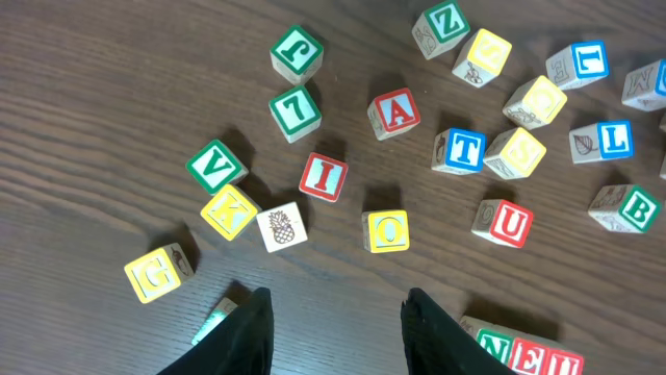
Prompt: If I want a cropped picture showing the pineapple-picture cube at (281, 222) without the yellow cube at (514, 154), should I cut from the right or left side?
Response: right

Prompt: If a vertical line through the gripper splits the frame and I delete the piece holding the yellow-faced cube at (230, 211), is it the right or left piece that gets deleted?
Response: left

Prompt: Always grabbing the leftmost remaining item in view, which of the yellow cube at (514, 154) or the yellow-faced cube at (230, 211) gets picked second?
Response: the yellow cube

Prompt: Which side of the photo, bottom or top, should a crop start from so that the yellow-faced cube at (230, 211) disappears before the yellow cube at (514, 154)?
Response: bottom

